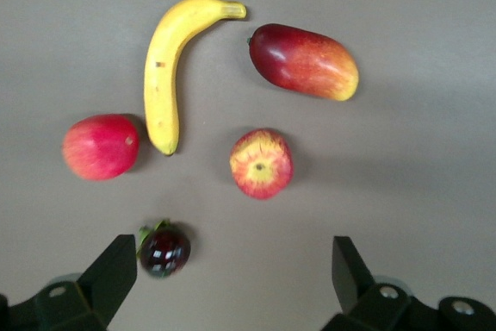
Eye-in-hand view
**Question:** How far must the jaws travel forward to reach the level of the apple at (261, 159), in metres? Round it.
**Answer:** roughly 0.18 metres

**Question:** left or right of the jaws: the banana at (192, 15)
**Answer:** left

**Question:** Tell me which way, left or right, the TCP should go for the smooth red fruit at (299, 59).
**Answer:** right

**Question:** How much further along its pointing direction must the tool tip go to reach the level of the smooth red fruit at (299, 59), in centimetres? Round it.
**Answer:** roughly 18 centimetres

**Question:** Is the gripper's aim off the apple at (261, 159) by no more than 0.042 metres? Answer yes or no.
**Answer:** yes

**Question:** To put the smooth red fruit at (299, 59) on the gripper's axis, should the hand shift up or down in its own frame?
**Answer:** up

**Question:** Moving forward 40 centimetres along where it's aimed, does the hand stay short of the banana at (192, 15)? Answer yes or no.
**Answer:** no

